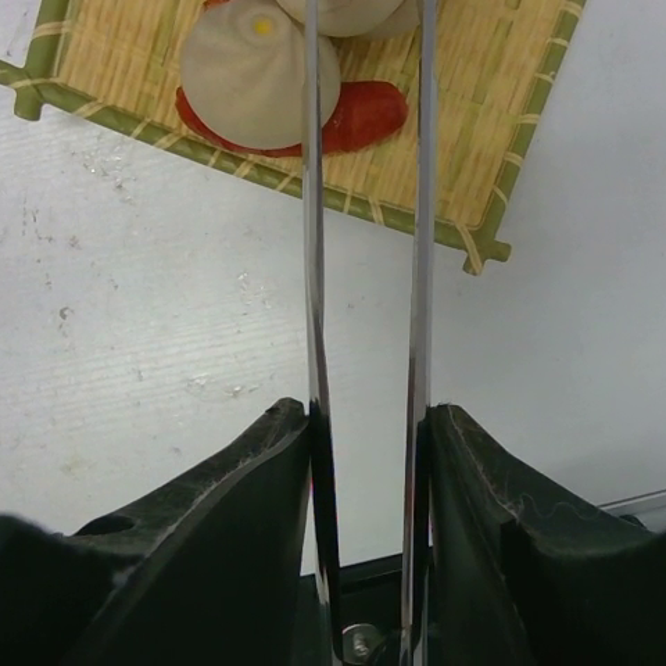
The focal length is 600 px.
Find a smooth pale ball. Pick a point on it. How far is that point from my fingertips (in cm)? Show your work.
Where the fingertips would meet: pixel (366, 406), depth ≈ 14.9 cm
Smooth pale ball: pixel (242, 56), depth ≈ 20.6 cm
Forward = object depth - fingertip depth = 20.6 - 14.9 = 5.7 cm
Right of the fingertips ≈ -4.4 cm
Down from the fingertips ≈ -11.3 cm
Distance = √(forward² + right² + down²) = √(5.7² + (-4.4)² + (-11.3)²) = 13.4 cm
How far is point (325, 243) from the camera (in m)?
0.291
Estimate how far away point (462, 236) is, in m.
0.275
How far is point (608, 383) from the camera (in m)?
0.332
